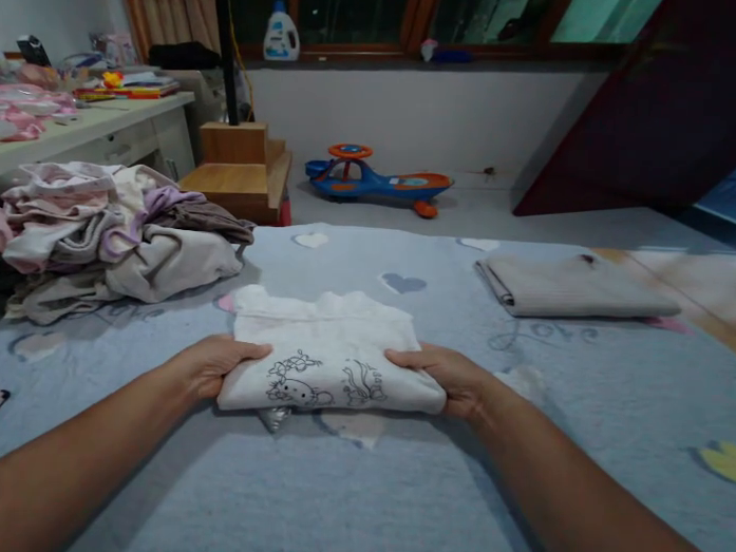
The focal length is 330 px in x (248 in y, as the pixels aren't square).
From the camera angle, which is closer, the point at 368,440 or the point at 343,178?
the point at 368,440

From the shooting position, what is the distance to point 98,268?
1.311 ft

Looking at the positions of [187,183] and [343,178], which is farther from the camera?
[343,178]

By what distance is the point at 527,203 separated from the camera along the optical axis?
2.15 metres

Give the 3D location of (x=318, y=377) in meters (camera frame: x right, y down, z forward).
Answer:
(-0.052, 0.136, 0.343)

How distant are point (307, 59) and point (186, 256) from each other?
1938 mm

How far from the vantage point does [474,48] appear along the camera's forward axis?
1842mm

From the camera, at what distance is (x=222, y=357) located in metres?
0.32

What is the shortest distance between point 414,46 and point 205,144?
155.3 centimetres

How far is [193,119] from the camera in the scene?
3.682 feet

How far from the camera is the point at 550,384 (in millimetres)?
458

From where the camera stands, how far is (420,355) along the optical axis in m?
0.40

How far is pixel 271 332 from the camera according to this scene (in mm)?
396

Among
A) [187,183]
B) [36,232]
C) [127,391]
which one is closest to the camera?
[127,391]

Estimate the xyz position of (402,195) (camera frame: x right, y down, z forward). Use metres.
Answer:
(0.183, -0.618, 1.958)

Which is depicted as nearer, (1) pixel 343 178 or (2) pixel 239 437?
(2) pixel 239 437

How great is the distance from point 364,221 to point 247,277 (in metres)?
1.52

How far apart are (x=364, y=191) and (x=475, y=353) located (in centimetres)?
163.2

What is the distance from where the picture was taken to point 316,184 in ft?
6.51

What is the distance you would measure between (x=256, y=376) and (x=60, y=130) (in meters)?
0.68

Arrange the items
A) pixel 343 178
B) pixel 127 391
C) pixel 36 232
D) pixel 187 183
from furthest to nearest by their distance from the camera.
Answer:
pixel 343 178
pixel 187 183
pixel 36 232
pixel 127 391

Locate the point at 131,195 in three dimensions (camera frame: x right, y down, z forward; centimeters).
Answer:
(-33.7, -15.5, 39.5)

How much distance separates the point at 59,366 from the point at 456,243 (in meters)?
0.70
